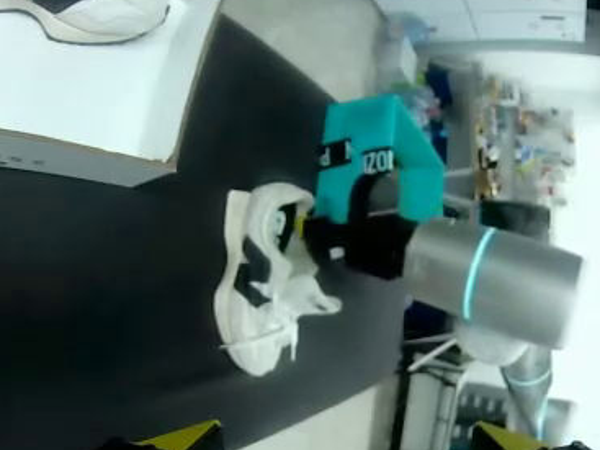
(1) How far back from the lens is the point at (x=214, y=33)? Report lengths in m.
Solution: Close to 0.47 m.
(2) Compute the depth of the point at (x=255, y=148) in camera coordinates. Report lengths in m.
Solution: The point at (x=255, y=148) sits about 0.56 m away.
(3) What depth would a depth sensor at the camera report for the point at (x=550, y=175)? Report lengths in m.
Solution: The camera is 2.68 m from the point at (x=550, y=175).
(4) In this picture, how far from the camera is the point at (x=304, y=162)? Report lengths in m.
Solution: Approximately 0.66 m.
